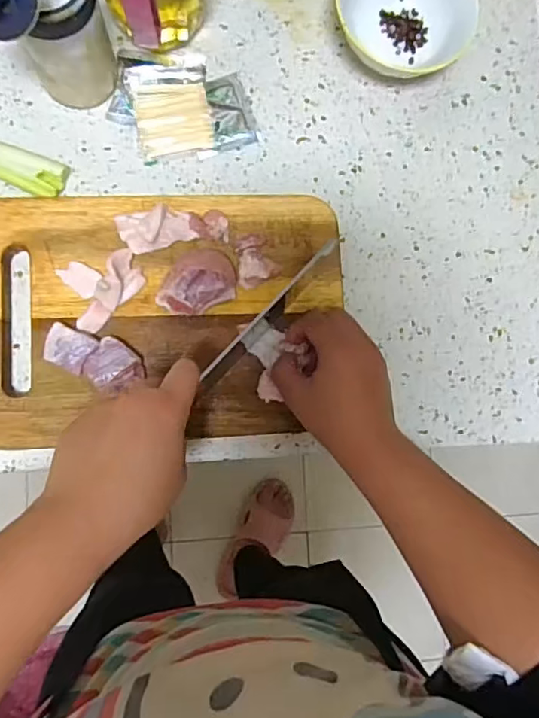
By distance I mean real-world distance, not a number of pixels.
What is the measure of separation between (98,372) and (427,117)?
37.7 cm

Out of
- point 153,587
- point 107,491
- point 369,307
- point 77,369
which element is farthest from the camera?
point 153,587

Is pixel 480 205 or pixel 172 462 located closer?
pixel 172 462

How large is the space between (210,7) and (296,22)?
0.265 feet

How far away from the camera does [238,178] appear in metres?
0.48

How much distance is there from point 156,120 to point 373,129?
197 millimetres

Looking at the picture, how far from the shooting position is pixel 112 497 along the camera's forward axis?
29.8cm

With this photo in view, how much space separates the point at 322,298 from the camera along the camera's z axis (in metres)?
0.46

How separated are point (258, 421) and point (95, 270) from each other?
0.18 metres

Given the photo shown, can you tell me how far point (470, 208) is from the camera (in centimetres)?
50.6

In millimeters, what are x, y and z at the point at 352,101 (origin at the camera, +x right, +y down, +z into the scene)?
(77, -239, 501)

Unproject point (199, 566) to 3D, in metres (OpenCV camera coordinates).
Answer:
(-0.151, 0.449, 1.199)

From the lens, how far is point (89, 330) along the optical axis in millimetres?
436

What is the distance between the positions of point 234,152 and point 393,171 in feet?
0.48

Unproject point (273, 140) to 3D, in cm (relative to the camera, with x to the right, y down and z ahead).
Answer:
(0.4, -19.8, 49.0)

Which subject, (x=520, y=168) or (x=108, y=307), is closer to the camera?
(x=108, y=307)

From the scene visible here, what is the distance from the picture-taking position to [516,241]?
0.51 meters

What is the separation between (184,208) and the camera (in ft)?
1.49

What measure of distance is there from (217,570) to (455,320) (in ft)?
2.93

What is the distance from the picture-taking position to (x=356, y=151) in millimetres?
497

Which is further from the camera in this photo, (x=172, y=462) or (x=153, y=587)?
(x=153, y=587)

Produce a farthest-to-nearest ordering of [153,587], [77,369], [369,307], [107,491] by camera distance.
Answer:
[153,587]
[369,307]
[77,369]
[107,491]

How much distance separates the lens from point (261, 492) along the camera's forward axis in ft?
3.96
